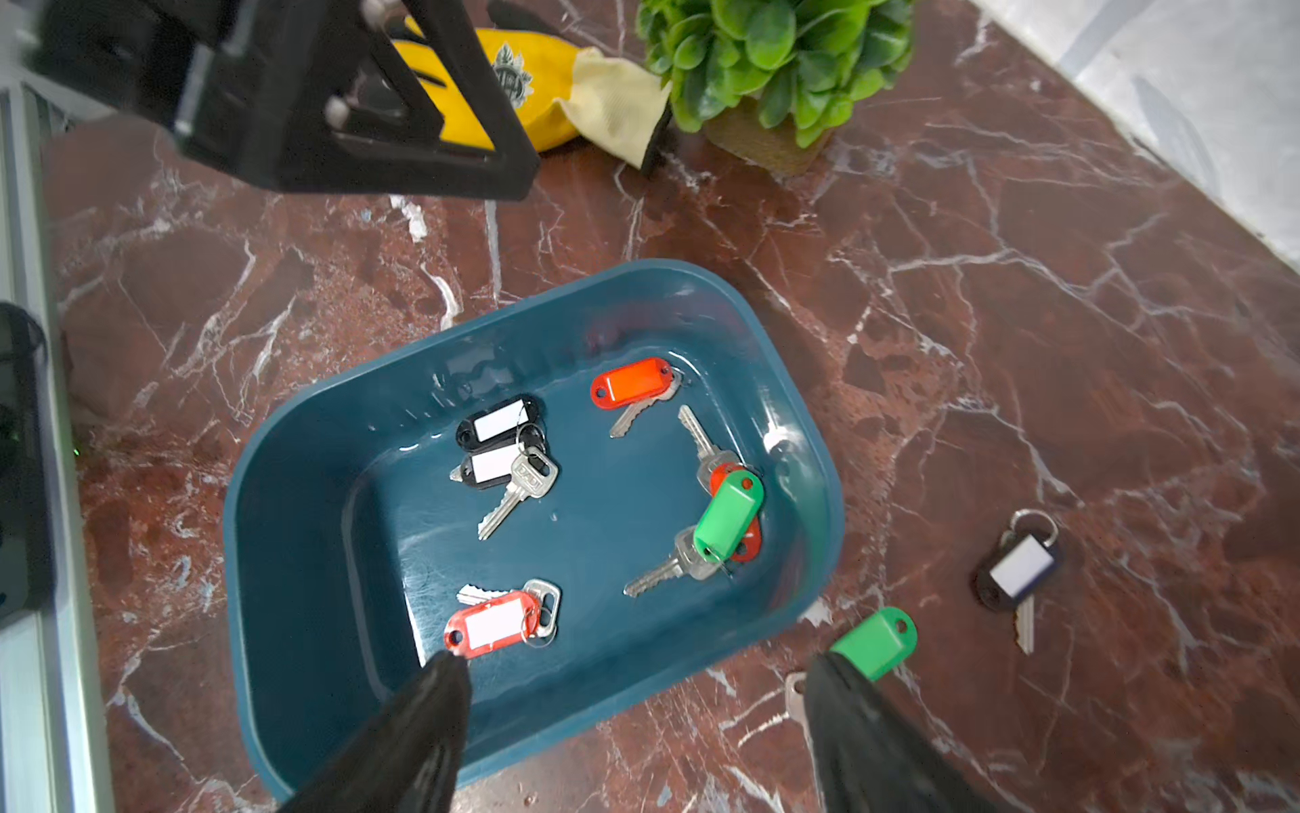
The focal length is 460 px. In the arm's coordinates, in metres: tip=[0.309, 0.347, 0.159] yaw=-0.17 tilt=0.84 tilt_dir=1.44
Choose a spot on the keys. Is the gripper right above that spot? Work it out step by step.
Keys: pixel (516, 485)
Going straight down, the gripper lands at: (649, 632)
Gap right in the image ~ -0.073 m
Gap up in the image ~ 0.069 m
Image right, in the arm's axes = (cos(yaw), sin(yaw)) = (cos(-0.17), sin(-0.17)) = (0.986, -0.169)
Image up, in the arm's axes = (-sin(yaw), cos(yaw)) = (0.169, 0.986)
Move = gap right * image right + gap up * image up = -0.073 * (0.986, -0.169) + 0.069 * (0.169, 0.986) = (-0.060, 0.080) m
Goal = tip + move = (0.309, 0.347) + (-0.060, 0.080) = (0.249, 0.427) m
Length of the move = sqrt((-0.060)**2 + 0.080**2) = 0.100 m
Lined up (within 0.02 m)? 0.100 >= 0.02, so no
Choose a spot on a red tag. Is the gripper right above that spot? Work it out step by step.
Red tag: pixel (630, 381)
Going straight down, the gripper lands at: (649, 632)
Gap right in the image ~ -0.010 m
Gap up in the image ~ 0.125 m
Image right, in the arm's axes = (cos(yaw), sin(yaw)) = (cos(-0.17), sin(-0.17)) = (0.986, -0.169)
Image up, in the arm's axes = (-sin(yaw), cos(yaw)) = (0.169, 0.986)
Move = gap right * image right + gap up * image up = -0.010 * (0.986, -0.169) + 0.125 * (0.169, 0.986) = (0.011, 0.125) m
Goal = tip + move = (0.309, 0.347) + (0.011, 0.125) = (0.320, 0.472) m
Length of the move = sqrt(0.011**2 + 0.125**2) = 0.125 m
Lined up (within 0.02 m)? 0.125 >= 0.02, so no
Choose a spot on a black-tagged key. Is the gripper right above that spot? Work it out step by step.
Black-tagged key: pixel (1020, 566)
Going straight down, the gripper lands at: (649, 632)
Gap right in the image ~ 0.188 m
Gap up in the image ~ 0.030 m
Image right, in the arm's axes = (cos(yaw), sin(yaw)) = (cos(-0.17), sin(-0.17)) = (0.986, -0.169)
Image up, in the arm's axes = (-sin(yaw), cos(yaw)) = (0.169, 0.986)
Move = gap right * image right + gap up * image up = 0.188 * (0.986, -0.169) + 0.030 * (0.169, 0.986) = (0.190, -0.002) m
Goal = tip + move = (0.309, 0.347) + (0.190, -0.002) = (0.499, 0.345) m
Length of the move = sqrt(0.190**2 + (-0.002)**2) = 0.190 m
Lined up (within 0.02 m)? 0.190 >= 0.02, so no
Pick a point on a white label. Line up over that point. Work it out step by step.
White label: pixel (493, 624)
Going straight down, the gripper lands at: (649, 632)
Gap right in the image ~ -0.078 m
Gap up in the image ~ 0.003 m
Image right, in the arm's axes = (cos(yaw), sin(yaw)) = (cos(-0.17), sin(-0.17)) = (0.986, -0.169)
Image up, in the arm's axes = (-sin(yaw), cos(yaw)) = (0.169, 0.986)
Move = gap right * image right + gap up * image up = -0.078 * (0.986, -0.169) + 0.003 * (0.169, 0.986) = (-0.076, 0.016) m
Goal = tip + move = (0.309, 0.347) + (-0.076, 0.016) = (0.233, 0.363) m
Length of the move = sqrt((-0.076)**2 + 0.016**2) = 0.078 m
Lined up already (within 0.02 m)? 0.078 >= 0.02, so no
